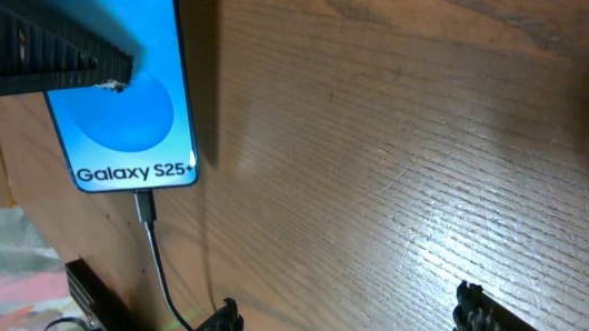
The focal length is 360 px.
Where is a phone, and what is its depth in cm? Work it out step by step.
Pixel: (125, 131)
Endpoints: (46, 99), (186, 86)
Apparent size = √((186 − 46)² + (99 − 86)²) = 141 px
True size ≈ 7.6 cm
Depth = focal length × true size ÷ apparent size = 360 × 7.6 ÷ 141 = 19.4 cm
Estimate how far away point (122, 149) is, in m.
0.22
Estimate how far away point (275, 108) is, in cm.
20.4
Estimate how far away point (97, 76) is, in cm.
18.8
